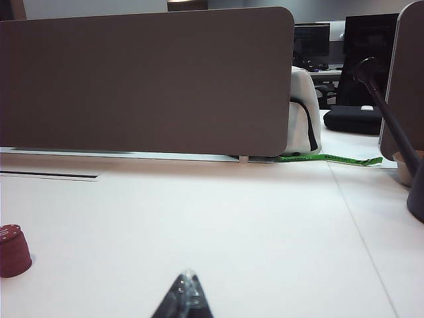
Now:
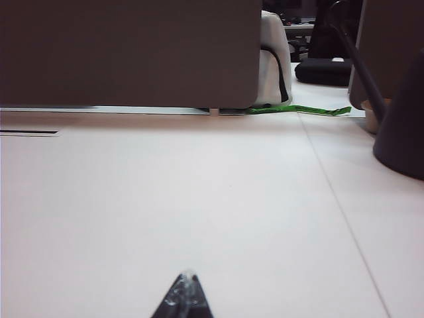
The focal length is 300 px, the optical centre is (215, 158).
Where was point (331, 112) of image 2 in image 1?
[362, 163]
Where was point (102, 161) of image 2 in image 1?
[138, 207]
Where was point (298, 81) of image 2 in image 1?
[327, 128]
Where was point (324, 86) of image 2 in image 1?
[354, 134]
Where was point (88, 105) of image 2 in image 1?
[127, 150]
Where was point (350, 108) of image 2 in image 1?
[381, 158]
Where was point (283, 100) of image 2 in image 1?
[312, 149]
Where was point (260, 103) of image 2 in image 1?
[289, 151]
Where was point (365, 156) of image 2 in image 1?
[398, 210]
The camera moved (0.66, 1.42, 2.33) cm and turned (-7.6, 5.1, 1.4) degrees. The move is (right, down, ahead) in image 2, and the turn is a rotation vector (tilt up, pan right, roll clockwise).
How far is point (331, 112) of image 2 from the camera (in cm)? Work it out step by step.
In image 1: (362, 163)
Lens distortion: small
With the camera's turn undone = (362, 163) rotated by (7.6, -5.1, -1.4) degrees = (331, 120)
Shift in y = 120 - 112 = 8 px, too small to triangulate
Depth ≈ 71.1 cm
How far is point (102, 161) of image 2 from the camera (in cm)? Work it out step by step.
In image 1: (138, 207)
Lens distortion: small
With the camera's turn undone = (138, 207) rotated by (7.6, -5.1, -1.4) degrees = (111, 170)
Shift in x = 111 - 102 = 9 px, too small to triangulate
Depth ≈ 51.3 cm
